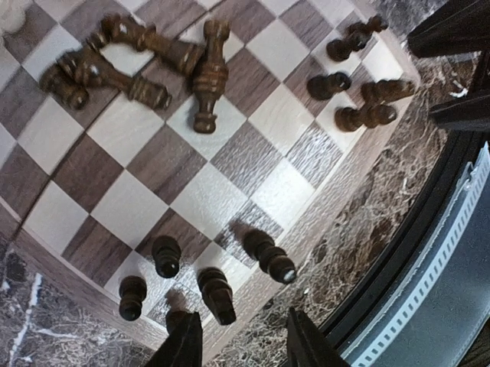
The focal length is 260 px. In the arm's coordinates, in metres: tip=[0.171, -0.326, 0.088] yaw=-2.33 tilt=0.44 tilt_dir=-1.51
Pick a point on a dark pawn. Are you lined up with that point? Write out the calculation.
Dark pawn: at (259, 245)
Where the gripper would land: (229, 297)
Gap right in the image ≈ 0.022 m
Gap up in the image ≈ 0.018 m
Image right, in the arm's axes = (cos(yaw), sin(yaw)) = (cos(-2.33), sin(-2.33)) = (-0.688, -0.725)
Image up, in the arm's axes = (-sin(yaw), cos(yaw)) = (0.725, -0.688)
Move = gap right × image right + gap up × image up = 0.022 × (-0.688, -0.725) + 0.018 × (0.725, -0.688) = (-0.002, -0.028) m
New position = tip + move = (0.171, -0.326) + (-0.002, -0.028) = (0.169, -0.354) m
Distance to move = √((-0.002)² + (-0.028)²) = 0.028 m
Lined up (within 0.02 m)? 0.028 ≥ 0.02, so no
